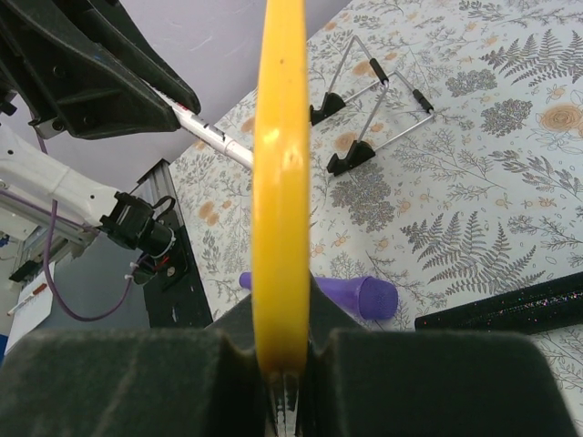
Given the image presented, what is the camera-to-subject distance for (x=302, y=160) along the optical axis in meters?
0.062

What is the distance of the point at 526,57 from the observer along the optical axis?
1.586 feet

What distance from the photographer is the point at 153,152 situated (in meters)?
0.905

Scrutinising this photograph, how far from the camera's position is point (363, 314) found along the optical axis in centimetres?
38.5

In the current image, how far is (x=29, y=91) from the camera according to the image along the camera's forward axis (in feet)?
0.686

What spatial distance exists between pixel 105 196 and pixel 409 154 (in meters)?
0.486

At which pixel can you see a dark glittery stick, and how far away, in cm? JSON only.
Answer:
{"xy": [510, 309], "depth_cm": 31.2}

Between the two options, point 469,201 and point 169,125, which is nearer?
point 169,125

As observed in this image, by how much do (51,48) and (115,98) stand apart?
0.147 ft

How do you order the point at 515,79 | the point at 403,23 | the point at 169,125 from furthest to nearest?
the point at 403,23
the point at 515,79
the point at 169,125

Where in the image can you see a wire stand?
(377, 110)

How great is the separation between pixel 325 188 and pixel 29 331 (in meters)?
0.797

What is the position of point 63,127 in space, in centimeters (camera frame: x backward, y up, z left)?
(-22.0, 5.9, 14.2)

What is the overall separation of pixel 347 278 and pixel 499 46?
1.337 feet

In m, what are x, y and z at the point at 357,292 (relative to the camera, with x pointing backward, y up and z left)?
(-0.385, -0.075, -0.071)

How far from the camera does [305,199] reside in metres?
0.062

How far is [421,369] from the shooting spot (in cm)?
3.2

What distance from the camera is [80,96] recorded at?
7.97 inches

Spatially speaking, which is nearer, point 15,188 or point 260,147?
point 260,147
